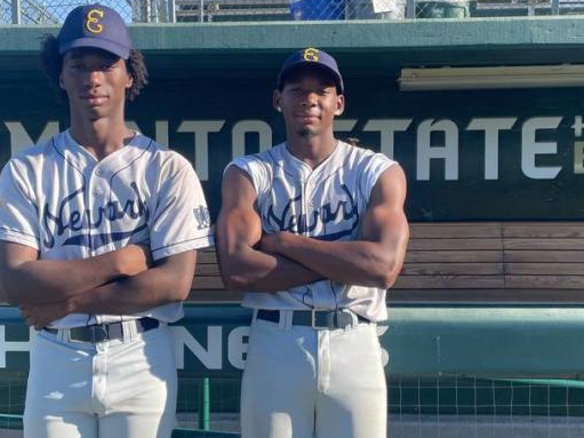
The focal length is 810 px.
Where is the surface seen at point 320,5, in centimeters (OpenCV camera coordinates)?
(14, -108, 407)

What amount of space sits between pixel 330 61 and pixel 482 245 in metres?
2.33

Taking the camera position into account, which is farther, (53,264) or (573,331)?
(573,331)

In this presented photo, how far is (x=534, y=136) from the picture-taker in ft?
14.0

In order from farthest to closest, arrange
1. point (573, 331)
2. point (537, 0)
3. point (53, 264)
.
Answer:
point (537, 0), point (573, 331), point (53, 264)

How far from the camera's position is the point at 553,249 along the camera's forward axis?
14.5 feet

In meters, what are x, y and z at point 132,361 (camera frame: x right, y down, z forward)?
(-0.43, 0.38, 2.16)

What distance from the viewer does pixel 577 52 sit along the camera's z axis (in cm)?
367

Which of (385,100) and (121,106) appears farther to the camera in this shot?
(385,100)

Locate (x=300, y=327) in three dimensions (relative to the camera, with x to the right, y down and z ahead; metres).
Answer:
(0.02, 0.31, 2.28)

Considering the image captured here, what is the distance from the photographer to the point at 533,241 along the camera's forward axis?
173 inches

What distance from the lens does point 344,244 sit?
2.21 metres

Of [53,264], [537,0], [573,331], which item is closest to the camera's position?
[53,264]

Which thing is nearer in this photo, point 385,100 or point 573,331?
point 573,331

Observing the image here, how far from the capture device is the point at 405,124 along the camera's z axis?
167 inches

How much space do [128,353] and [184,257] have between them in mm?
298

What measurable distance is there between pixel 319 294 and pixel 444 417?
8.67 ft

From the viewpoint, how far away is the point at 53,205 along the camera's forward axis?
220cm

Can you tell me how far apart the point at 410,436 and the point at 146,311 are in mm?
2851

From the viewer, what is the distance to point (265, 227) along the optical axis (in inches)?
93.3

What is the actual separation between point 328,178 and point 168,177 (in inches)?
18.7

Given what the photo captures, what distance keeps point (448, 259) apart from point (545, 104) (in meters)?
0.96

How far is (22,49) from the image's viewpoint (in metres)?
3.42
